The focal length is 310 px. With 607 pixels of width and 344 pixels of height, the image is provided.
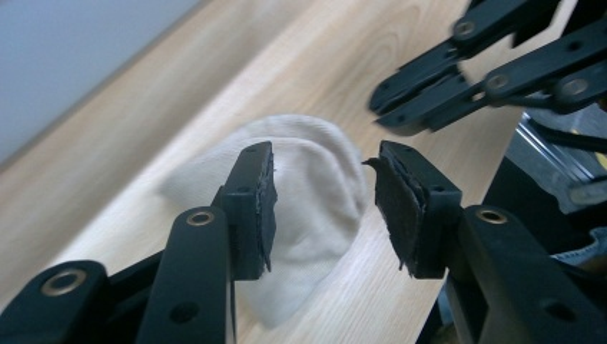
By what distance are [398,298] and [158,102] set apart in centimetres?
17.5

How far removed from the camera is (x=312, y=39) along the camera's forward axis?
206 millimetres

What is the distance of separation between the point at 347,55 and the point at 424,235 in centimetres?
16.2

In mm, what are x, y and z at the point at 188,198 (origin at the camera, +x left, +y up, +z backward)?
(58, -13, -157)

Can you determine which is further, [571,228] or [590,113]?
[590,113]

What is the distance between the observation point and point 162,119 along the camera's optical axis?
0.167m

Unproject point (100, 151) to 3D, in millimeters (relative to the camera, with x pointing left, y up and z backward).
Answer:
(102, 11, -155)

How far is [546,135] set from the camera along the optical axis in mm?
1163

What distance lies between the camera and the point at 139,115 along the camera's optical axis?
0.164 meters

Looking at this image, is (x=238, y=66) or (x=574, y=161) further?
(x=574, y=161)

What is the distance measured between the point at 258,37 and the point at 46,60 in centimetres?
11.1

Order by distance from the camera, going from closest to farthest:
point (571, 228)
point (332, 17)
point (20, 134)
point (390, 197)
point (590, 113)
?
point (390, 197) < point (20, 134) < point (332, 17) < point (571, 228) < point (590, 113)

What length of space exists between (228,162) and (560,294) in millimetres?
134

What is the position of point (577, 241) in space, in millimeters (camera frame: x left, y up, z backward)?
(-259, -65, -291)

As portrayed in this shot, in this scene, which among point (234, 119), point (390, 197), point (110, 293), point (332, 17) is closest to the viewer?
point (110, 293)

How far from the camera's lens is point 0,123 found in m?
0.121

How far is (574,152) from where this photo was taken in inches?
46.72

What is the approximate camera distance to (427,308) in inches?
7.25

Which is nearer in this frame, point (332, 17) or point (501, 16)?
point (501, 16)

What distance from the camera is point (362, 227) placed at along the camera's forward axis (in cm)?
18.4

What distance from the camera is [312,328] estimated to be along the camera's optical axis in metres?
0.163

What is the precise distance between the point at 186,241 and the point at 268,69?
0.148 metres
